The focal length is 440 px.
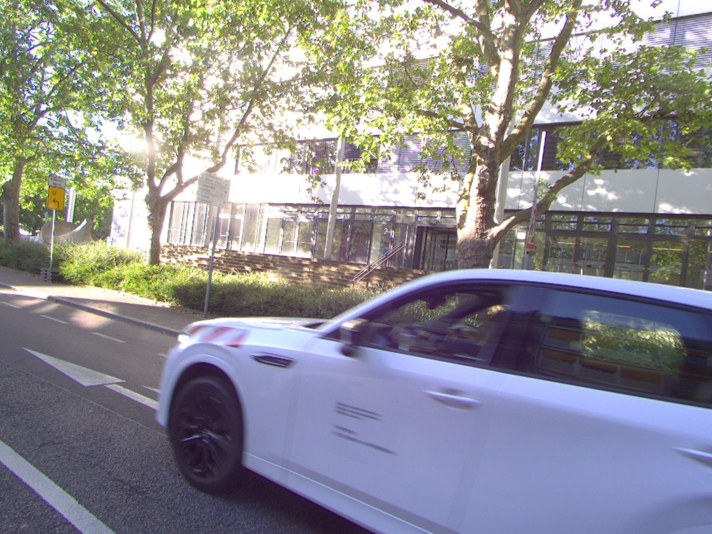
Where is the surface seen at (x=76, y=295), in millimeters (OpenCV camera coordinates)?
(-8097, 791, 12369)

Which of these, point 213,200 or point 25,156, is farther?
point 25,156

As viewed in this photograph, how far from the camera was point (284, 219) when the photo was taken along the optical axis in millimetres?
27061

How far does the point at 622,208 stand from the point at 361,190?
12.2 metres

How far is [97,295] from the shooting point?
41.3ft

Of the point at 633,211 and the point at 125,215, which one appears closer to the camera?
the point at 633,211

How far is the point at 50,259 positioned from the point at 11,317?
8.32 meters

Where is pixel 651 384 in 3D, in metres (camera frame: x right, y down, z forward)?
(1.99, 0.76, 3.04)

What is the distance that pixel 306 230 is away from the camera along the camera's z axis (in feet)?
120

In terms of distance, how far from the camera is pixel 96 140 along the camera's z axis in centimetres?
2025

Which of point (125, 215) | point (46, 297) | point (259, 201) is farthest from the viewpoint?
point (125, 215)

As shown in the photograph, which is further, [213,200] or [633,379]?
[213,200]

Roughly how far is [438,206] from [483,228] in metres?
13.5

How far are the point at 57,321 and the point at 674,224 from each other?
81.7 feet

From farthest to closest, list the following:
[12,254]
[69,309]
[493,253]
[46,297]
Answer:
[12,254]
[46,297]
[69,309]
[493,253]

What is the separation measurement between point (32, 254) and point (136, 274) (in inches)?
249

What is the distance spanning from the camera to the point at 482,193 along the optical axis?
8.71 m

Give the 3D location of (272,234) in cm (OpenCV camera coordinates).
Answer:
(-546, -202, 2830)

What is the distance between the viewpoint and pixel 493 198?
347 inches

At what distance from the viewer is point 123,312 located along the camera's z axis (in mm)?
10516

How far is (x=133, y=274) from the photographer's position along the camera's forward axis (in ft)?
43.3

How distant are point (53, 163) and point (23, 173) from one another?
60.8 inches

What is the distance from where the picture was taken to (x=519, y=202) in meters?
20.3
